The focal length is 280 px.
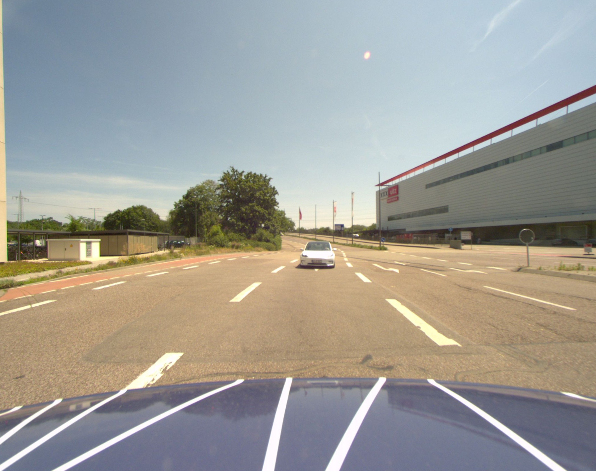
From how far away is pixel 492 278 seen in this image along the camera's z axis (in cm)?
1268

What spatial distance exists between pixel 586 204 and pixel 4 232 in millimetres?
85591

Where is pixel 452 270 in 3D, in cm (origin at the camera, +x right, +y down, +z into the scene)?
(883, 204, 1621)

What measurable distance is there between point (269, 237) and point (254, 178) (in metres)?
11.5

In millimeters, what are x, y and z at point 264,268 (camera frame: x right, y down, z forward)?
(-1929, 1867, 15372)

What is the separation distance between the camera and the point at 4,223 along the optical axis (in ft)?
55.7

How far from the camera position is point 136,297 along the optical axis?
8216mm

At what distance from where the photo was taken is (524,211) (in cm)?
6935

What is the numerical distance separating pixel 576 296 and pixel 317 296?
7.91 metres

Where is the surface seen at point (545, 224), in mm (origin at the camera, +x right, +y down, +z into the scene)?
(51439, -2240, 59401)

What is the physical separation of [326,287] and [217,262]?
11.8 meters

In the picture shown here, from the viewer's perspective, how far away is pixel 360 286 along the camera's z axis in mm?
10375

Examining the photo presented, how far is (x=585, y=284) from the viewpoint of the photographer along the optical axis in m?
9.86

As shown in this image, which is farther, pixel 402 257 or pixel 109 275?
pixel 402 257

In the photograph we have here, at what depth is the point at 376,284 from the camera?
11068 mm

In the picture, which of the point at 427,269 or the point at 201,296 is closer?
the point at 201,296

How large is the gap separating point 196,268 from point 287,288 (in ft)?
27.0

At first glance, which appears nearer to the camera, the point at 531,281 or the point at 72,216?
the point at 531,281

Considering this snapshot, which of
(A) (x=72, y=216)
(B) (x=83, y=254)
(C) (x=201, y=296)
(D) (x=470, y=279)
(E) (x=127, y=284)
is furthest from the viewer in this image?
(A) (x=72, y=216)

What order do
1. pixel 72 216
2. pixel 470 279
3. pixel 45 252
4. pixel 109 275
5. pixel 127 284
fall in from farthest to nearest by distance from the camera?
1. pixel 72 216
2. pixel 45 252
3. pixel 109 275
4. pixel 470 279
5. pixel 127 284

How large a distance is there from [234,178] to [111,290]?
44.1 meters

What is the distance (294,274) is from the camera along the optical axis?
12.8 m

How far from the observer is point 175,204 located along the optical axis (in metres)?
70.3
